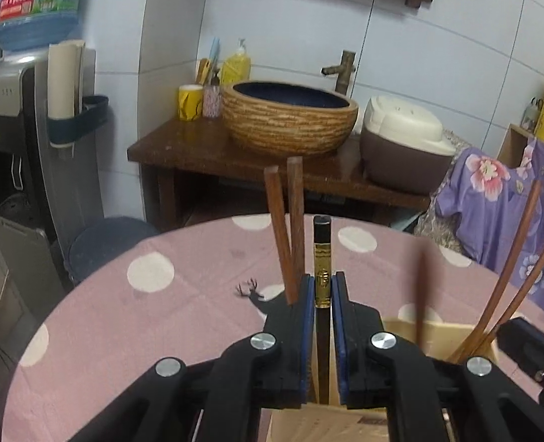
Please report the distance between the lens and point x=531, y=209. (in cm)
That's 14.8 cm.

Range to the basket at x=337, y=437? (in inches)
The basket at x=337, y=437 sits about 6.2 in away.

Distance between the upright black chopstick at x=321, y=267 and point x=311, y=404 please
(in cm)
It comes to 7.2 cm.

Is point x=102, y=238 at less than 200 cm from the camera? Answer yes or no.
yes

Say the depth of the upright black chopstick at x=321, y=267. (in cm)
I'd estimate 11.9 cm.

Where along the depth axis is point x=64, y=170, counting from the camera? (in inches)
Maybe 27.1 in.

